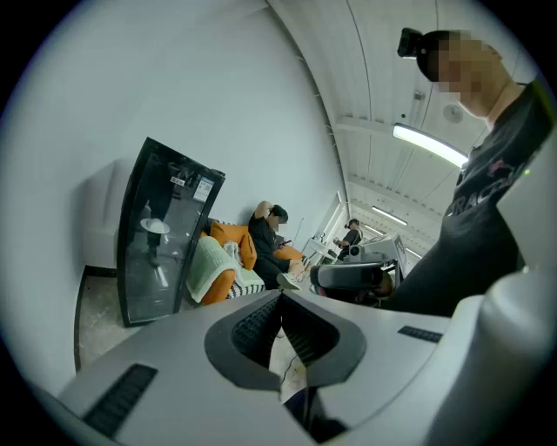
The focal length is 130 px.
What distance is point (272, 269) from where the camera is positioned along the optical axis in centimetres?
117.7

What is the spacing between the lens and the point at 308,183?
7.269 feet

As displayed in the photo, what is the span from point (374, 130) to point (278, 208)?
5.915 ft

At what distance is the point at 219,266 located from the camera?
0.739 meters

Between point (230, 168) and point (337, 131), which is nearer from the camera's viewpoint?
point (230, 168)

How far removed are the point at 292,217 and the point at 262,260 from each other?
1.229 m

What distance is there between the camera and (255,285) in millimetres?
1042

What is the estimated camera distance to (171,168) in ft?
1.312

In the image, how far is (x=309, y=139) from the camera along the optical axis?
5.684 feet

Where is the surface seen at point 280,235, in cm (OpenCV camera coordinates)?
(2.2, 19.6, 226.4)

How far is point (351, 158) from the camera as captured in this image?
262.7 centimetres

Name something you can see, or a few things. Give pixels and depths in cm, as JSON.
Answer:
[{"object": "plate", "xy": [157, 227], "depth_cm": 45.2}]

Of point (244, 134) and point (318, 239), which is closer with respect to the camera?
point (244, 134)

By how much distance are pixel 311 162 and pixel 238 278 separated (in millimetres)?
1970

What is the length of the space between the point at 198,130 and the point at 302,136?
52.73 inches

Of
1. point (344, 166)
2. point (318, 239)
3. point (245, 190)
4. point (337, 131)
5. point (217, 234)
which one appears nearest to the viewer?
point (217, 234)

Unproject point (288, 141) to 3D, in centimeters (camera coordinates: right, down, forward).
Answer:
(11.3, -103.5, 147.9)

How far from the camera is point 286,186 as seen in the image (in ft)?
6.029
